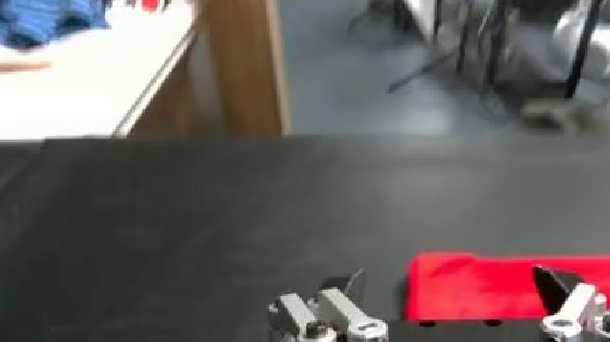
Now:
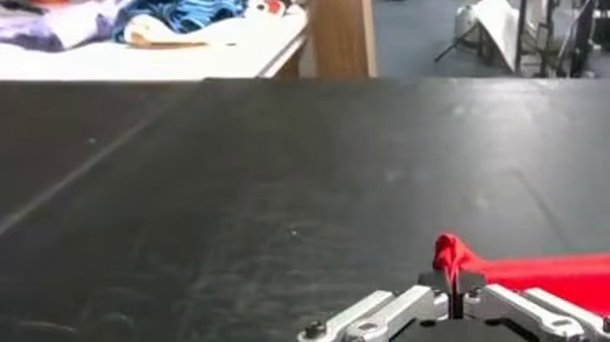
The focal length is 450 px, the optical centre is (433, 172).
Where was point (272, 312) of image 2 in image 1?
out of view
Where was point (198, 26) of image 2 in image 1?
[36, 41]
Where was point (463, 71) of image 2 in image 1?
[378, 40]
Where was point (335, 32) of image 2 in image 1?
[231, 24]
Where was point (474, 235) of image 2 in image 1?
out of view
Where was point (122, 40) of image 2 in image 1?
out of view
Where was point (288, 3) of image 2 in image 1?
out of view
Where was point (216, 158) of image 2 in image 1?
[55, 313]
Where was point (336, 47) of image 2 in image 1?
[234, 41]
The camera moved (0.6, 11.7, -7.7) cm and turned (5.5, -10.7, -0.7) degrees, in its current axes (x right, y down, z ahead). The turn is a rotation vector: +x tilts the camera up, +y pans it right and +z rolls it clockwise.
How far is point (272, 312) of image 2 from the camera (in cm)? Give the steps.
Match in image 1: out of view, so can't triangulate
Estimated depth ≈ 22.6 cm
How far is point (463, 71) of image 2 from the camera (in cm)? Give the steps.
Match in image 1: (378, 40)
Lens distortion: small
With the camera's turn undone = (378, 40) rotated by (-5.5, 10.7, 0.7) degrees = (464, 86)
Disparity in y = 86 - 71 = 15 px
Pixels from centre = 86 - 172 = -86 px
Depth = (focal length · move down - pixels from centre · move ahead) / disparity = (450 · 11.7 - (-86) · (-7.7)) / 15 = (5265 - 662.2) / 15 = 4602.8 / 15 = 306.9 cm
